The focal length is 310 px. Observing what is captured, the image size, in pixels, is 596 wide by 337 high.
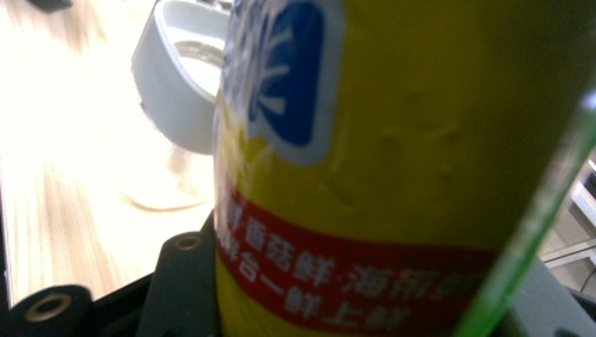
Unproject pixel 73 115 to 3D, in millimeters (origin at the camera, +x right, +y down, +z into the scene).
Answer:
(-146, -34, 198)

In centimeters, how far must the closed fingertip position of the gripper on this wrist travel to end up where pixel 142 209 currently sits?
13.3

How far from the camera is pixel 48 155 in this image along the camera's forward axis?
0.176 meters

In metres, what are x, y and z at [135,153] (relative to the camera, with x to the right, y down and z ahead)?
(-0.111, -0.010, 0.209)

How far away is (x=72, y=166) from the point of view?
0.180m

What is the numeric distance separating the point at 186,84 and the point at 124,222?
0.101m

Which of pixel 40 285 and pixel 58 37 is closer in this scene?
pixel 40 285

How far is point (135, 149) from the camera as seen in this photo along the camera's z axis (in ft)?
0.691

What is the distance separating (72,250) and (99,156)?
62 millimetres

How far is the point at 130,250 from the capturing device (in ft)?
0.570

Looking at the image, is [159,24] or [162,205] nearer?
[159,24]

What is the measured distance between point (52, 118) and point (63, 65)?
0.050 m

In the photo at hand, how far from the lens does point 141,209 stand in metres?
0.190

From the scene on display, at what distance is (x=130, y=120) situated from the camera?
22.1 cm

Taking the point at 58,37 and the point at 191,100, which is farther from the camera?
the point at 58,37

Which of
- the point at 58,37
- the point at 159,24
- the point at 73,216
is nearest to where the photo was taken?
the point at 159,24

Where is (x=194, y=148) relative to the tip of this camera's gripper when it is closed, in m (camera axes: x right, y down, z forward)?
(-0.061, -0.017, 0.042)

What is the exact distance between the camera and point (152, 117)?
14.7 cm

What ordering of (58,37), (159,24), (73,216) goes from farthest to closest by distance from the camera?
(58,37) → (73,216) → (159,24)

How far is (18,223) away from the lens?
0.151 metres

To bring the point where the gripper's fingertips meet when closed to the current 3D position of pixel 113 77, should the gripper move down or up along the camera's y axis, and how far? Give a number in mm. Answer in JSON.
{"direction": "up", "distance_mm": 76}

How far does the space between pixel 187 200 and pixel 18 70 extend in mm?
132

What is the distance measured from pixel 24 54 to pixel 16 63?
0.037 feet

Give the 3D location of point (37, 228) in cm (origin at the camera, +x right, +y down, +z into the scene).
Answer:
(-13.2, 3.0, 15.4)

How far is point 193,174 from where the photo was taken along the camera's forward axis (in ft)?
0.745

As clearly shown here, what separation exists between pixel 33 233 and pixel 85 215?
2.3cm
